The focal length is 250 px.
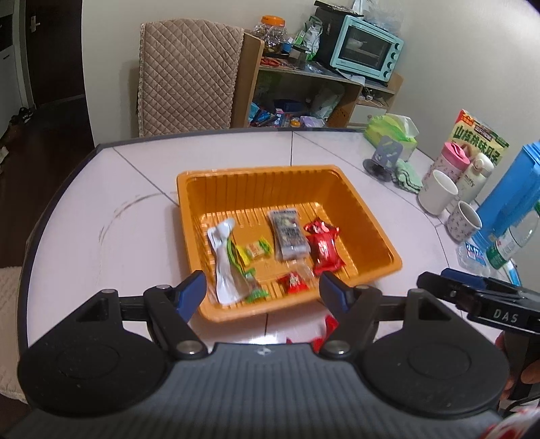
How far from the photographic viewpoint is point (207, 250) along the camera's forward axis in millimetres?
342

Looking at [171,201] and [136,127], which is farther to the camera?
[136,127]

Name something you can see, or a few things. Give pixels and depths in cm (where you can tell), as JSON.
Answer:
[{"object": "red wrapper", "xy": [329, 324]}, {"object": "small red candy", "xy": [292, 282], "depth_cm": 31.1}, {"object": "tissue pack", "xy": [393, 132]}, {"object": "small yellow-green candy", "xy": [257, 250], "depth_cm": 34.5}, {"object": "red packet", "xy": [324, 247], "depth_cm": 35.2}, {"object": "blue box", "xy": [513, 196]}]

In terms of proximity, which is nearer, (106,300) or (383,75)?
(106,300)

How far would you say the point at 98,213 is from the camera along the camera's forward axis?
341 millimetres

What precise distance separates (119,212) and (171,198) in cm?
9.1

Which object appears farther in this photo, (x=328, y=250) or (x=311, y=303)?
(x=328, y=250)

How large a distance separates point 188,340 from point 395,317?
0.076 m

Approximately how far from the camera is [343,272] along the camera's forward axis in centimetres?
36.2

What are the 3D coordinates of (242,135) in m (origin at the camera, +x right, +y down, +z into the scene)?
(-0.051, -0.184, 0.568)

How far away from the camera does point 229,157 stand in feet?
1.641

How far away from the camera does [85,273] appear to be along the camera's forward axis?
0.895ft

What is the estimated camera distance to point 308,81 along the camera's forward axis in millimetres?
1386

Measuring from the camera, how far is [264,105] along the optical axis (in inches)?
49.64

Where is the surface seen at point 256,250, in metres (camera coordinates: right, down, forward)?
(-0.011, 0.051, 0.345)

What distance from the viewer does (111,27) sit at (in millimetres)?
751

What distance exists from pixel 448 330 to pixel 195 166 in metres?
0.466

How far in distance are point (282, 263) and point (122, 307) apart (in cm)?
28.3
